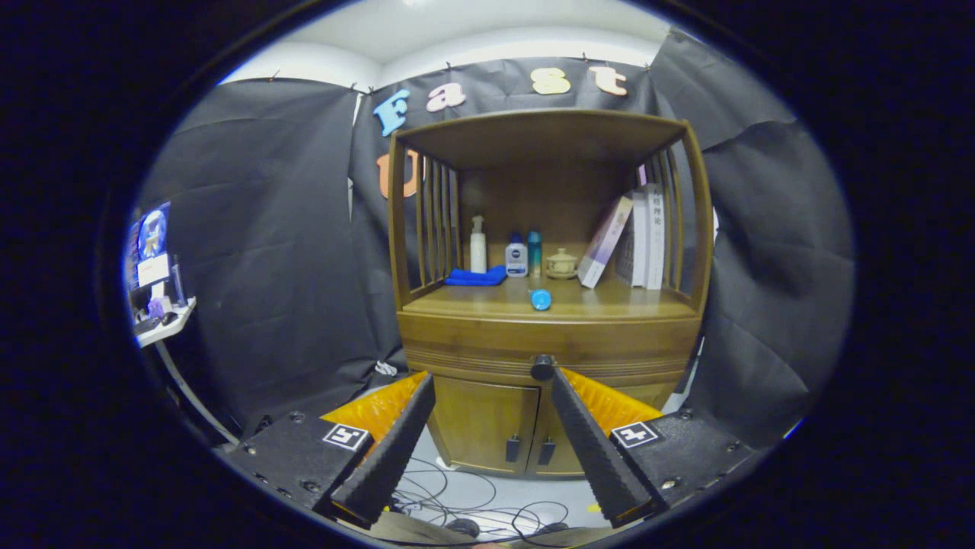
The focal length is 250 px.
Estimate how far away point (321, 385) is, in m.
0.944
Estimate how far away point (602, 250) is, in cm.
49.3
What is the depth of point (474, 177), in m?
0.695
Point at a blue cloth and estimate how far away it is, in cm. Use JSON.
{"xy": [461, 277], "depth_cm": 61.6}
